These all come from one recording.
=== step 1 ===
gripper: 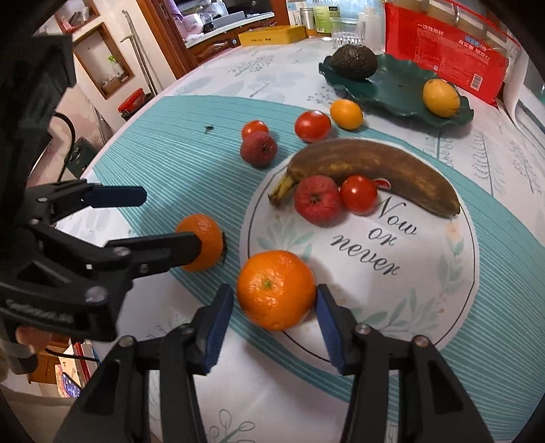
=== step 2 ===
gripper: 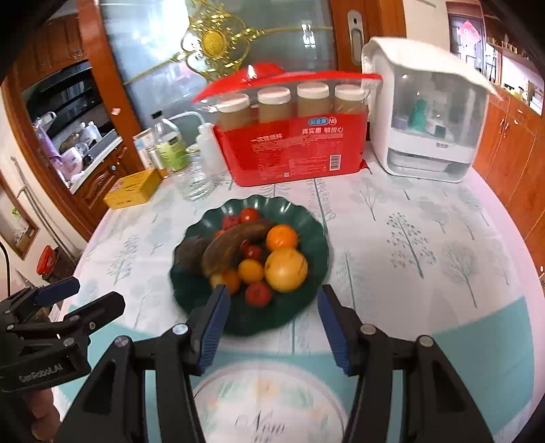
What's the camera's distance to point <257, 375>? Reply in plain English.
Roughly 20.8 cm from the viewpoint.
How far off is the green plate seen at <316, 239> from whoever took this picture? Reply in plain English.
Looks like 29.6 cm.
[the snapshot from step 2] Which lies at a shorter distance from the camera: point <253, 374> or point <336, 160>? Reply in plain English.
Point <253, 374>, it seems.
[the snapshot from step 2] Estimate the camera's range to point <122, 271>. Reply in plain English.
It's 34.2 cm away.
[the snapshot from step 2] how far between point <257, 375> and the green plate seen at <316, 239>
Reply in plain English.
About 20.2 cm.
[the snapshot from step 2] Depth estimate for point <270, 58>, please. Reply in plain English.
About 38.0 cm.
